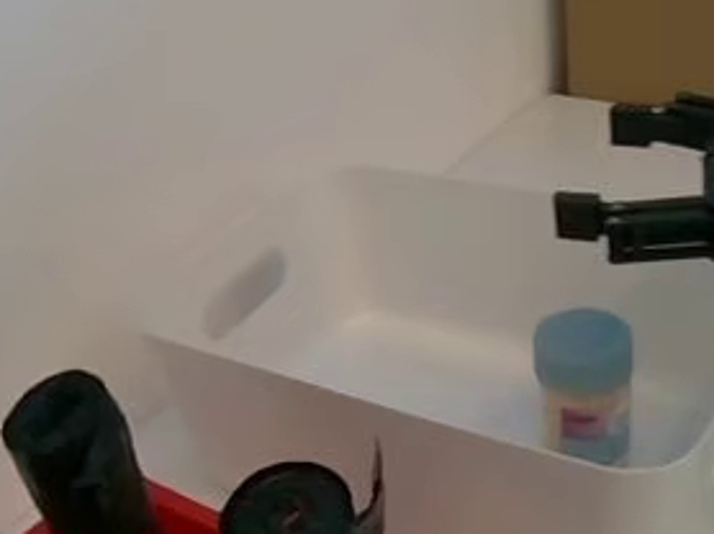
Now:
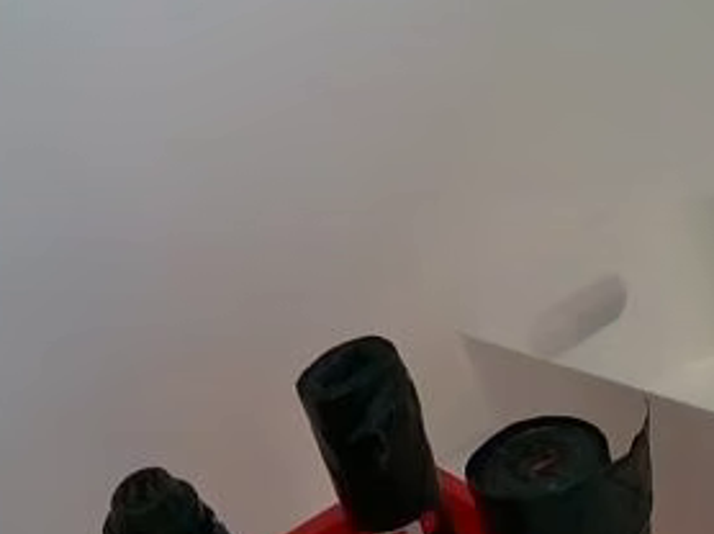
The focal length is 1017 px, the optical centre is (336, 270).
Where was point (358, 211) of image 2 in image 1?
[18, 205]
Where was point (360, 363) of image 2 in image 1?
[69, 404]
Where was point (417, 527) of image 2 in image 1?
out of view
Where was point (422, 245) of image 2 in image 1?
[86, 231]
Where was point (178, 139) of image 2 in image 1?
out of view
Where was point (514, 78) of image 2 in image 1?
[170, 53]
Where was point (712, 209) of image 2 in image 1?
[361, 180]
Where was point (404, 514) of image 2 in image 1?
out of view
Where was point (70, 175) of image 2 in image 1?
out of view
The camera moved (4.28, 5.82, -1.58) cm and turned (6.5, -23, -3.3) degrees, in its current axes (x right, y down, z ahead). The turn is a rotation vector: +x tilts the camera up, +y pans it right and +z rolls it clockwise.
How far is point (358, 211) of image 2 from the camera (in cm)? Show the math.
Match in image 1: (18, 205)
Lens distortion: small
Without the rotation = (18, 205) rotated by (-6.5, 23, 3.3) degrees = (437, 316)
Shift in y = 316 - 211 = 105 px
Pixels from centre = 316 - 270 = 46 px
Depth = (focal length · move down - pixels from centre · move ahead) / shift = (1017 · 5.82 - 46 · (-1.58)) / 105 = (5918.94 - (-72.68)) / 105 = 5991.62 / 105 = 57.1 cm
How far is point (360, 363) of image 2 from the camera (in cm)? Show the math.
Match in image 1: (69, 404)
Lens distortion: small
Without the rotation = (69, 404) rotated by (-6.5, 23, 3.3) degrees = (473, 516)
Shift in y = 516 - 363 = 153 px
Pixels from centre = 516 - 270 = 246 px
Depth = (focal length · move down - pixels from centre · move ahead) / shift = (1017 · 5.82 - 246 · (-1.58)) / 153 = (5918.94 - (-388.68)) / 153 = 6307.62 / 153 = 41.2 cm
